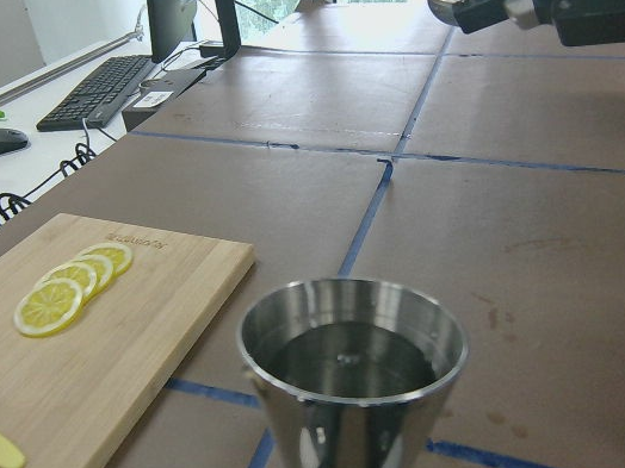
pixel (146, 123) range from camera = 837 mm
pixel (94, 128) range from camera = 1093 mm
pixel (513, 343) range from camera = 422 mm
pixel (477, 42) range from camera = 1033 mm
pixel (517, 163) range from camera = 646 mm
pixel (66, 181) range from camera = 697 mm
